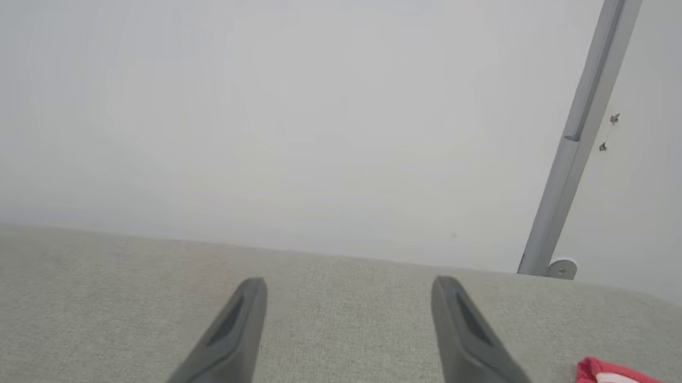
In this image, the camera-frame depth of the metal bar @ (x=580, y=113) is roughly fifty-three centimetres.
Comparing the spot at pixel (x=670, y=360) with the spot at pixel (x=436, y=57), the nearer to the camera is the spot at pixel (x=670, y=360).
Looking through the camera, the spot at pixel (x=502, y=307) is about thirty-six centimetres away.
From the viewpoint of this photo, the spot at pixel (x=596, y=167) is fifty-eight centimetres away.
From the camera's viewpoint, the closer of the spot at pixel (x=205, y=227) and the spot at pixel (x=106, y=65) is the spot at pixel (x=106, y=65).
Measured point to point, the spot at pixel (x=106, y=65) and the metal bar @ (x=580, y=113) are sixty-one centimetres apart.
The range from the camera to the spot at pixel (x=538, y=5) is forty-seven centimetres.
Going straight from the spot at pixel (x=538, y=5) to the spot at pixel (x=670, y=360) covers thirty-eight centimetres.
